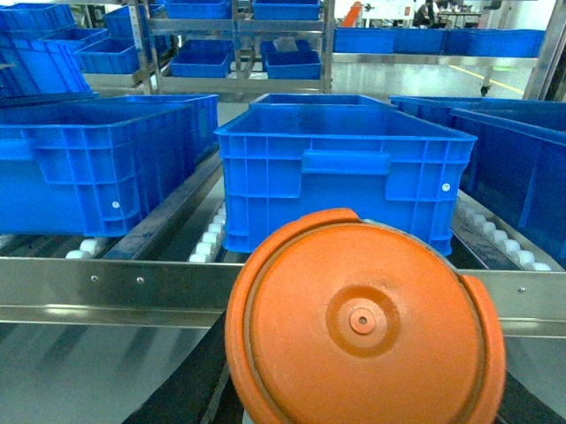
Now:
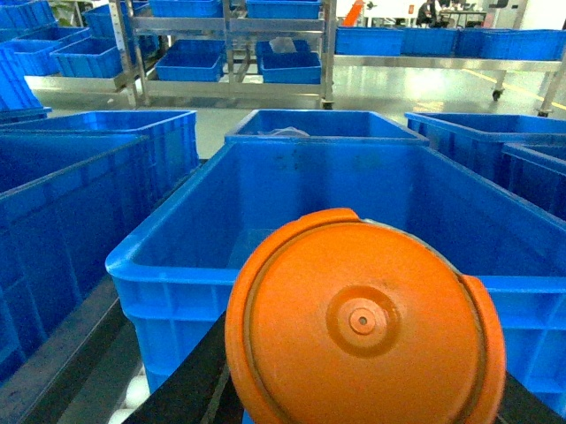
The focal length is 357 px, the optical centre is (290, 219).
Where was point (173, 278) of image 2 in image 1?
[248, 134]
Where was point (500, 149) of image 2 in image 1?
[449, 112]
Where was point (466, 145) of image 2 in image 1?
[428, 112]
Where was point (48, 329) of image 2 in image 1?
[148, 209]
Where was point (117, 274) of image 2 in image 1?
[221, 134]
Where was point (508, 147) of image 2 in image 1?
[454, 110]
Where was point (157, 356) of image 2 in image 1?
[235, 184]
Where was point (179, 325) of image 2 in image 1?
[248, 162]
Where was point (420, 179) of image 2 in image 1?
[390, 132]
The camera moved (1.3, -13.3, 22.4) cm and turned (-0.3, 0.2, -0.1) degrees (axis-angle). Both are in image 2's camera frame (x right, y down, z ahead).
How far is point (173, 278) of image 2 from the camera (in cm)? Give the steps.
Same point in image 1: (248, 134)
Lens distortion: small
With the camera's turn undone = (248, 134) rotated by (0.3, -0.2, 0.1) degrees = (247, 132)
Shift in y = 132 - 278 = -146 px
Pixels from centre = 132 - 219 = -87 px
Depth = (focal length * move down - pixels from centre * move ahead) / shift = (357 * (-13.3) - (-87) * 22.4) / (-146) = (-4748.1 - (-1948.8)) / (-146) = -2799.3 / (-146) = 19.2 cm
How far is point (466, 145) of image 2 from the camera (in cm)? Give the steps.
Same point in image 1: (428, 112)
Lens distortion: small
With the camera's turn undone = (428, 112) rotated by (0.3, -0.2, 0.1) degrees = (427, 110)
Shift in x = 427 - 466 = -39 px
Pixels from centre = 427 - 290 = 137 px
Depth = (focal length * move right - pixels from centre * move ahead) / shift = (357 * 1.3 - 137 * 22.4) / (-39) = (464.1 - 3068.8) / (-39) = -2604.7 / (-39) = 66.8 cm
